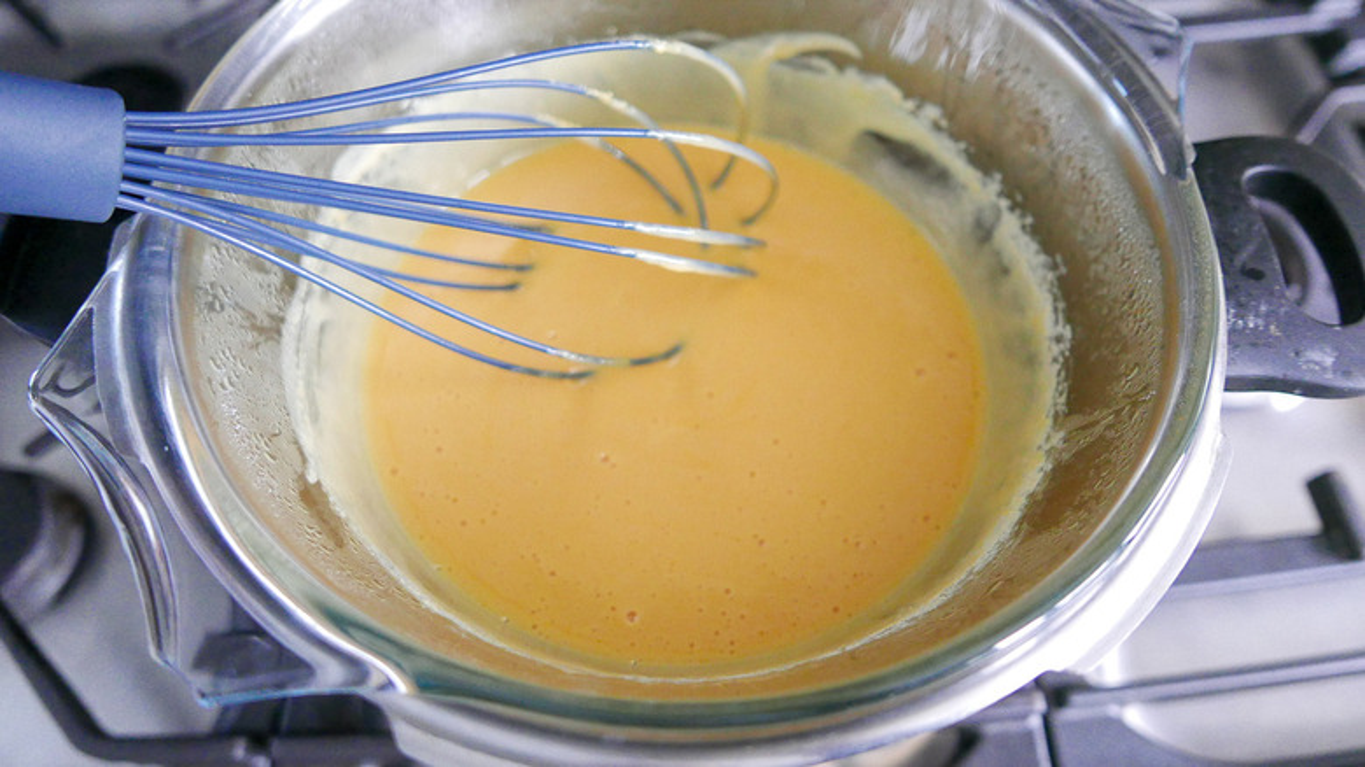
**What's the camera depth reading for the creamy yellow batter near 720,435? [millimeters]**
About 265 mm

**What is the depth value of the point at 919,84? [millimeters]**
About 276 mm

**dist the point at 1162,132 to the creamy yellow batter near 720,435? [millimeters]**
About 106 mm

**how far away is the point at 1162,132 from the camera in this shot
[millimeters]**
About 229 mm

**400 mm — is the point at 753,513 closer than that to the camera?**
Yes

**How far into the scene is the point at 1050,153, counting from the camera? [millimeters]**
About 255 mm

